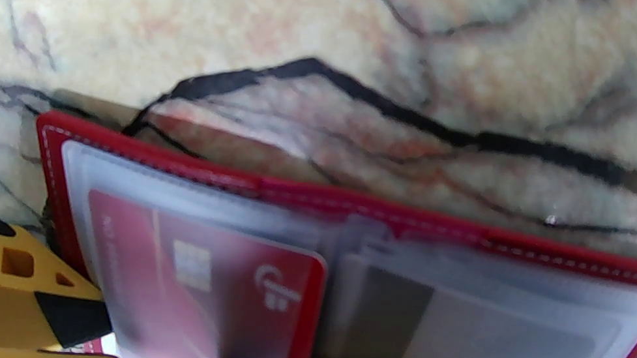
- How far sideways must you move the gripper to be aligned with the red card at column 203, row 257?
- 1.5 cm to the left.
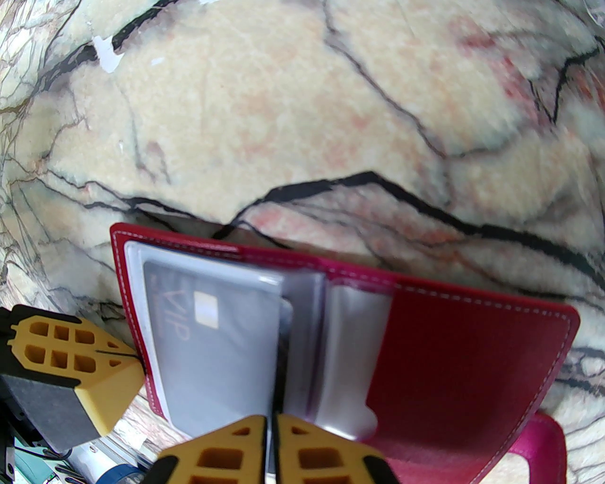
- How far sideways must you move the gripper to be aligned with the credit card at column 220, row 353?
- 1.9 cm to the left.
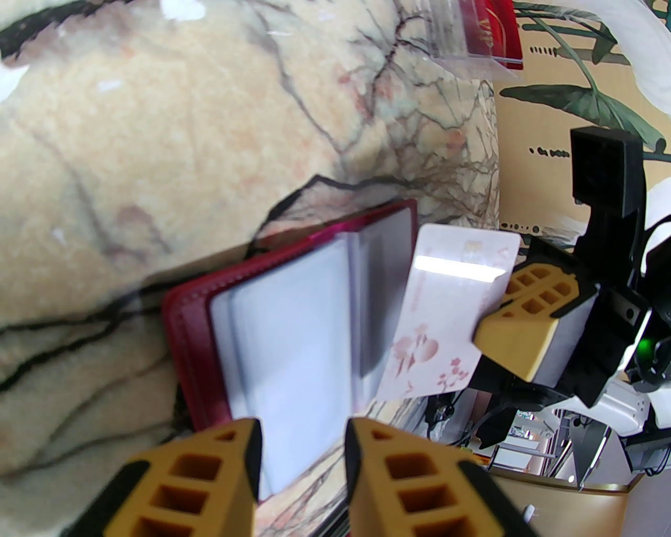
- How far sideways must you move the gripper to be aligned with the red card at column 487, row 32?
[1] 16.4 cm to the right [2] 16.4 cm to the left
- 1
